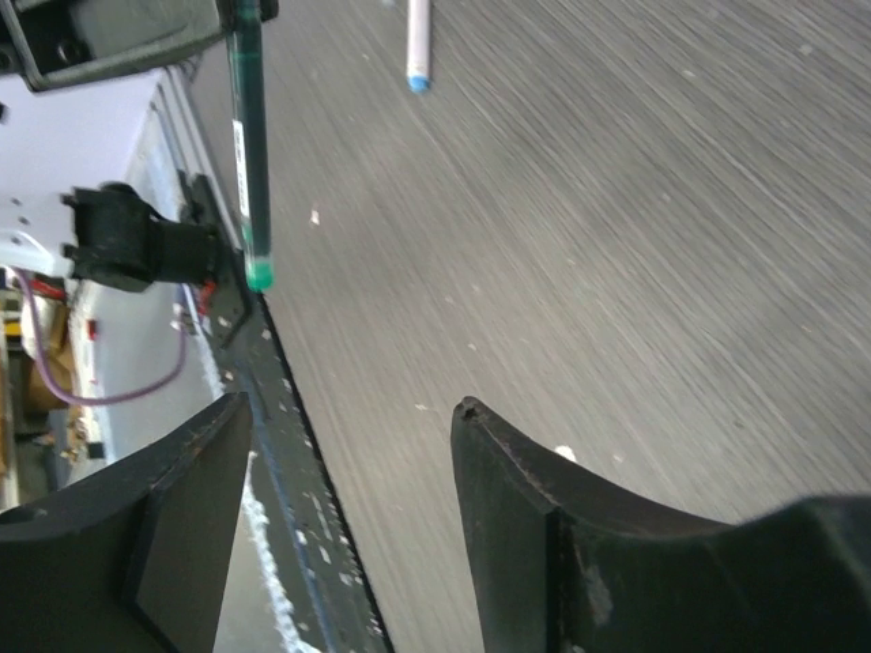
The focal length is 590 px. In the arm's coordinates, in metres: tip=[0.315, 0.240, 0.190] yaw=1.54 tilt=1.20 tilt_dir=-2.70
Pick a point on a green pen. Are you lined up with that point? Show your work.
Green pen: pixel (244, 44)
Going straight down, the gripper lands at: (653, 401)
Gap right in the image ≈ -0.013 m
Gap up in the image ≈ 0.095 m
Image right, in the arm's axes = (cos(yaw), sin(yaw)) = (cos(1.54), sin(1.54)) = (0.031, 1.000)
Image up, in the arm's axes = (-sin(yaw), cos(yaw)) = (-1.000, 0.031)
Move = gap right × image right + gap up × image up = -0.013 × (0.031, 1.000) + 0.095 × (-1.000, 0.031) = (-0.095, -0.010) m
Goal = tip + move = (0.315, 0.240) + (-0.095, -0.010) = (0.220, 0.230) m
Length of the move = √((-0.095)² + (-0.010)²) = 0.096 m
Lined up (within 0.02 m)? 0.096 ≥ 0.02, so no
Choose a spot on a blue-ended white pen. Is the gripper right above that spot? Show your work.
Blue-ended white pen: pixel (423, 51)
Going straight down, the gripper lands at: (653, 401)
Gap right in the image ≈ -0.128 m
Gap up in the image ≈ 0.225 m
Image right, in the arm's axes = (cos(yaw), sin(yaw)) = (cos(1.54), sin(1.54)) = (0.031, 1.000)
Image up, in the arm's axes = (-sin(yaw), cos(yaw)) = (-1.000, 0.031)
Move = gap right × image right + gap up × image up = -0.128 × (0.031, 1.000) + 0.225 × (-1.000, 0.031) = (-0.229, -0.121) m
Goal = tip + move = (0.315, 0.240) + (-0.229, -0.121) = (0.086, 0.119) m
Length of the move = √((-0.229)² + (-0.121)²) = 0.259 m
Lined up (within 0.02 m)? 0.259 ≥ 0.02, so no
